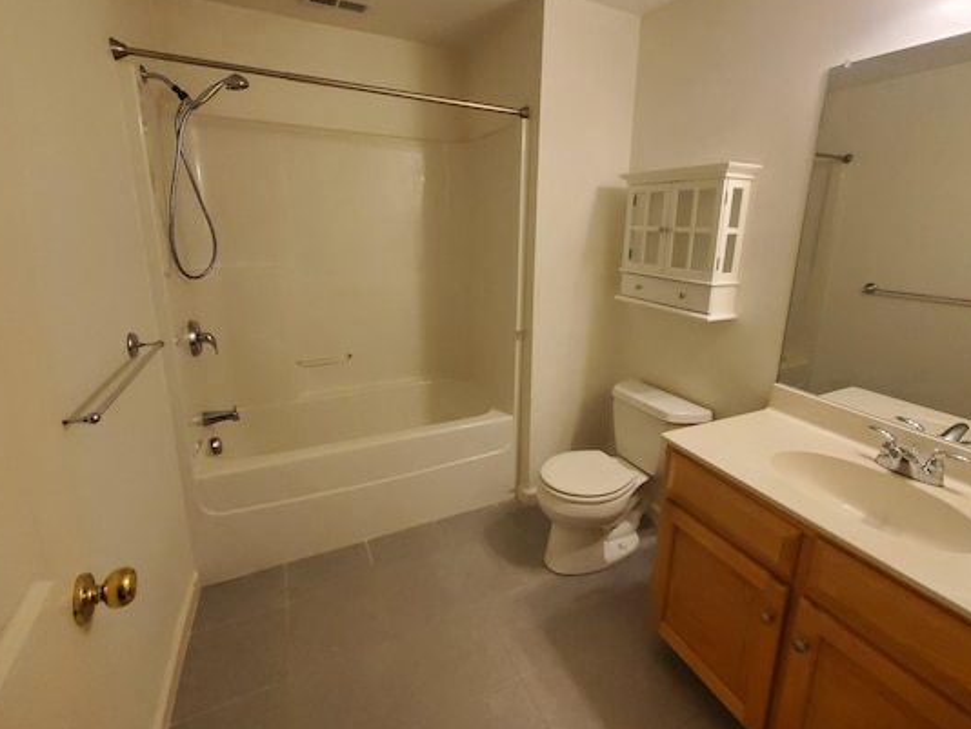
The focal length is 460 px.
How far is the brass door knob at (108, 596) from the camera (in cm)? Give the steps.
Edge pixels: (72, 595), (136, 595)
True span ≈ 8.4 cm
Span in pixels = 136 − 72 = 64 px
Distance from the camera = focal length × true span / span in pixels = 460 × 8.4 / 64 = 60.4 cm
